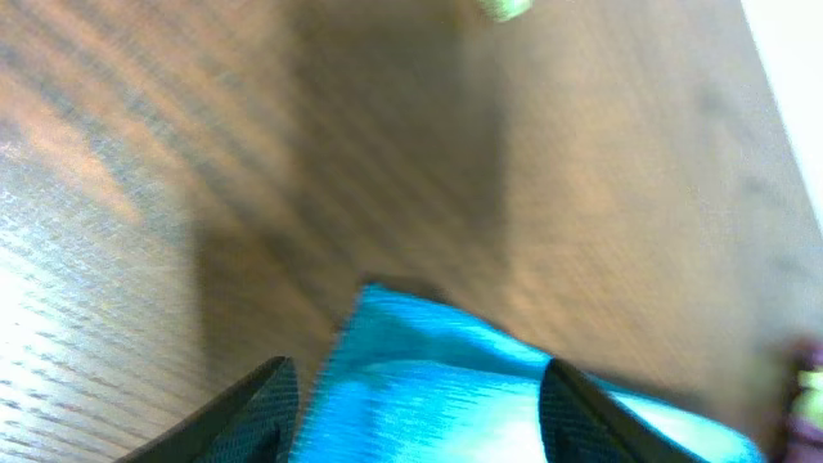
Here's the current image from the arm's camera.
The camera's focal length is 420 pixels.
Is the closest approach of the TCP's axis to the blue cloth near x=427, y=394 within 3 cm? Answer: No
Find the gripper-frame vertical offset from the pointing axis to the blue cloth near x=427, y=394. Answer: 5.8 cm down
